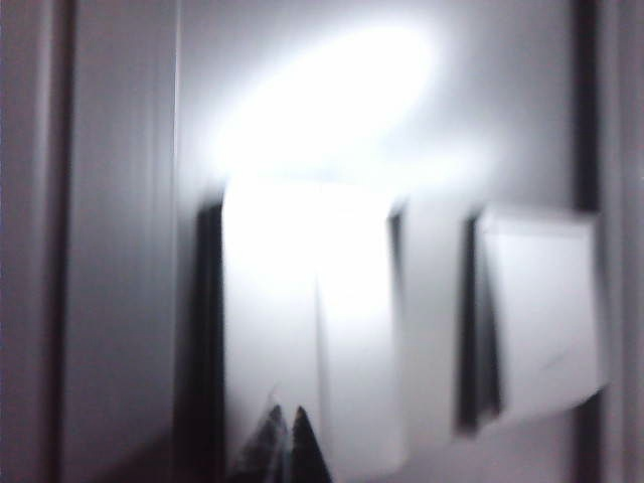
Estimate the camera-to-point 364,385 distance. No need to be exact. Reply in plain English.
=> Point 364,385 sits about 15 centimeters away.
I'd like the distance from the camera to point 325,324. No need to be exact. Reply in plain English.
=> I'd say 14 centimeters.
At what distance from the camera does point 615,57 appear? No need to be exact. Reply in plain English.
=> The camera is 24 centimeters from point 615,57.
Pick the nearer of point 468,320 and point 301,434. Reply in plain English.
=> Point 301,434 is nearer the lens.
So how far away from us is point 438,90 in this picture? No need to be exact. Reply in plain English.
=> That's 18 centimeters.
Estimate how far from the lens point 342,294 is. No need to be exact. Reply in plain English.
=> About 14 centimeters from the camera.
